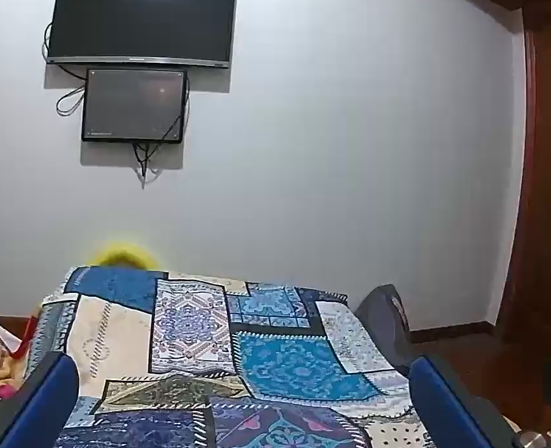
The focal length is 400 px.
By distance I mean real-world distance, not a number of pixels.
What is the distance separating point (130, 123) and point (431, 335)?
6.144 feet

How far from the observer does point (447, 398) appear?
9.3 cm

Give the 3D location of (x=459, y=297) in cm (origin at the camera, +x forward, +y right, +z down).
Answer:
(209.9, 107.1, 40.8)

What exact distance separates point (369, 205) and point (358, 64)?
2.152ft

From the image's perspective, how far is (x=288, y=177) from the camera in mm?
1682

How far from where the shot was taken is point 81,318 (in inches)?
27.76

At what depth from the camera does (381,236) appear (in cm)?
186.5

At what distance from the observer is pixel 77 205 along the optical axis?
145.6 centimetres

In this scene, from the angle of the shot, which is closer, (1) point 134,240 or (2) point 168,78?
(2) point 168,78

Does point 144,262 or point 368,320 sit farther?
point 368,320

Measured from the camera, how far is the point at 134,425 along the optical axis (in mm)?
419

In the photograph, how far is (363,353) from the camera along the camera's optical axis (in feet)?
2.819

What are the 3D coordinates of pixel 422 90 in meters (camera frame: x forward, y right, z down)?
(1.798, 0.734, -0.660)

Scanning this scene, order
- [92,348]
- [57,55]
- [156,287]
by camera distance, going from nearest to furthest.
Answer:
[92,348]
[156,287]
[57,55]

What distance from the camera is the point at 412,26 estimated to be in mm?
1730

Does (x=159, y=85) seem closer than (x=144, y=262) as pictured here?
Yes

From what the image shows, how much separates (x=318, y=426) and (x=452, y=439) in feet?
1.478

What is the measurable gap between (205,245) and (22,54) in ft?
3.728

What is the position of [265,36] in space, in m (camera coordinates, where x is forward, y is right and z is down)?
(1.549, -0.031, -0.793)

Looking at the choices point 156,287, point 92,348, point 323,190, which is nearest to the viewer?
point 92,348

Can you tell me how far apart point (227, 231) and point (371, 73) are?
975mm

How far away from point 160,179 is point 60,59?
638 millimetres

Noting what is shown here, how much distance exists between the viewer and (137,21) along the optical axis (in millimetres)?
1328
